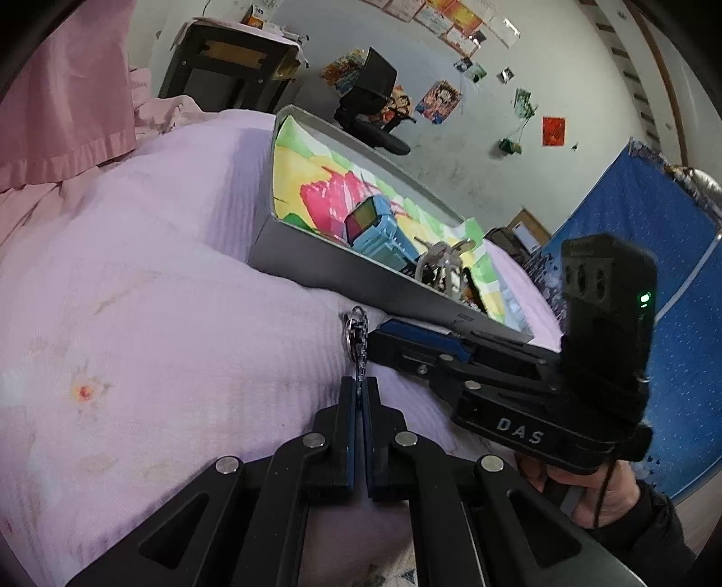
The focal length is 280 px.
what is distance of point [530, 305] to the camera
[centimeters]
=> 54.1 cm
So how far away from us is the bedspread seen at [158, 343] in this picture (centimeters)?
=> 7.1 cm
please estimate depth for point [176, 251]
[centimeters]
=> 9.9 cm
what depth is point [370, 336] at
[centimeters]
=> 14.0 cm
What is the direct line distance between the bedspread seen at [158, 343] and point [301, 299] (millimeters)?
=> 72 mm
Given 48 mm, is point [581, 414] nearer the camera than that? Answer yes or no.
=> no
